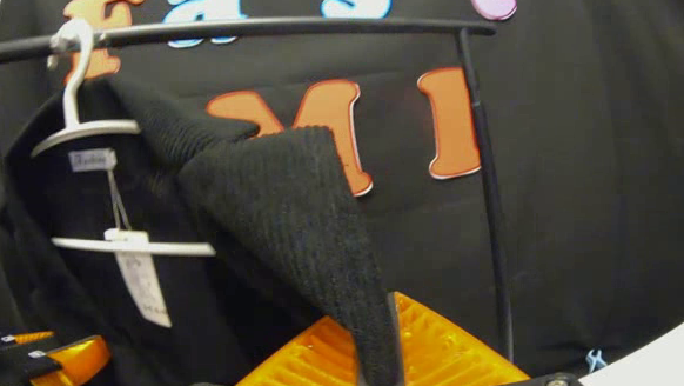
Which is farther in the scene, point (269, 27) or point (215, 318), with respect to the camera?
point (269, 27)

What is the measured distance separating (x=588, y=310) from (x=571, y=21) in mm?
1192

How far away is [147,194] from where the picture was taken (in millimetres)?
249

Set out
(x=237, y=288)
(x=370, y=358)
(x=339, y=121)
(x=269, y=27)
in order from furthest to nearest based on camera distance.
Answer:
(x=339, y=121), (x=269, y=27), (x=237, y=288), (x=370, y=358)

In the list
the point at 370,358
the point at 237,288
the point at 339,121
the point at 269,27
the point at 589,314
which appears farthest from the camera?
the point at 589,314

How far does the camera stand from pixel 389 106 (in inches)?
37.38

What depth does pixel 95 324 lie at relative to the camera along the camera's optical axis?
0.914 ft

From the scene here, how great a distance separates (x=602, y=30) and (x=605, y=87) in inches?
10.23

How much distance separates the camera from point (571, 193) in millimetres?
1036

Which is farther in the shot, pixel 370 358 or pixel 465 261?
pixel 465 261

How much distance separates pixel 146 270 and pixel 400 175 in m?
0.780

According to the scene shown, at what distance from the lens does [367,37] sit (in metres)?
0.931

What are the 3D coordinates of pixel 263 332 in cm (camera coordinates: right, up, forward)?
(-5.8, -11.9, 25.7)

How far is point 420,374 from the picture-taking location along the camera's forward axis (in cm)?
9.5

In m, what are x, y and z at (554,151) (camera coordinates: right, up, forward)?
(0.652, 0.120, 1.022)

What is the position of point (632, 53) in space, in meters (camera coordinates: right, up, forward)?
(1.029, 0.497, 0.942)

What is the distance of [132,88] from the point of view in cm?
22.2

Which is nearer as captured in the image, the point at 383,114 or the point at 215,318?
the point at 215,318

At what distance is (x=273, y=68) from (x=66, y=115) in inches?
28.53

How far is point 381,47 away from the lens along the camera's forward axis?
3.077 feet

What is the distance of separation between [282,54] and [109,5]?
2.052ft

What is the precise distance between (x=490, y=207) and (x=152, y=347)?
16.36 inches

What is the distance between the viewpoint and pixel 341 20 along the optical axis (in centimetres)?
34.6
